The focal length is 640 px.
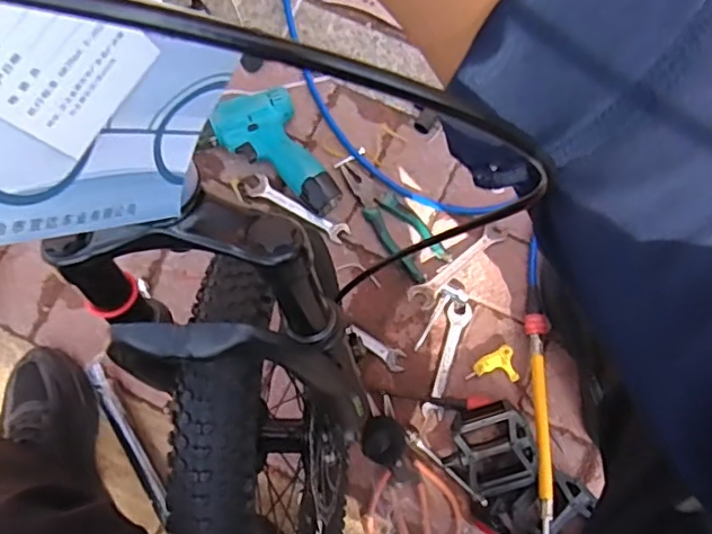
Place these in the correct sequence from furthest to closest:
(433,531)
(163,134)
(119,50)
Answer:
(433,531) > (163,134) > (119,50)

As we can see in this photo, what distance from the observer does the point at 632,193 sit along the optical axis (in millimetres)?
188

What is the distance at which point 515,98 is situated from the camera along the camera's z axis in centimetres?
18.4

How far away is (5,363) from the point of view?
834mm

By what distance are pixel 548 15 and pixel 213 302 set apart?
326mm

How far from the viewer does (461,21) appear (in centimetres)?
18.6

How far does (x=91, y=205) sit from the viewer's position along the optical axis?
0.896 feet

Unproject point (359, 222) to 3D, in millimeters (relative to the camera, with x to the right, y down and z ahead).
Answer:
(5, -59, 844)

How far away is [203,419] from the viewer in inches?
15.85

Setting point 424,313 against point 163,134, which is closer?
point 163,134

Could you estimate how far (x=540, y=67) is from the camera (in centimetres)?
17.8

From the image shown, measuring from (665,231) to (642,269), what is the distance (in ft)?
0.047

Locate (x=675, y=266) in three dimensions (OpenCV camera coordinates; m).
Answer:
(0.096, 0.000, 0.191)

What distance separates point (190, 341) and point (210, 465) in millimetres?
85

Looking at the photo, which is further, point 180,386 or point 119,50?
point 180,386

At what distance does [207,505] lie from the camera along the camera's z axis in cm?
39.0

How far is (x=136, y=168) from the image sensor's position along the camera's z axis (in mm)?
290

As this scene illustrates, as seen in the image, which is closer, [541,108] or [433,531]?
[541,108]

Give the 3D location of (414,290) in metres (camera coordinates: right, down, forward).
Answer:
(0.074, 0.029, 0.812)

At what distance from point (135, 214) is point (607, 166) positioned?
0.210 metres

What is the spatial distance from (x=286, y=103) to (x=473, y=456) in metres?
0.513

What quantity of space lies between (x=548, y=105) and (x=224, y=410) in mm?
295

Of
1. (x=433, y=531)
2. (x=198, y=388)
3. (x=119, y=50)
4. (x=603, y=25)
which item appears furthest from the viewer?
(x=433, y=531)
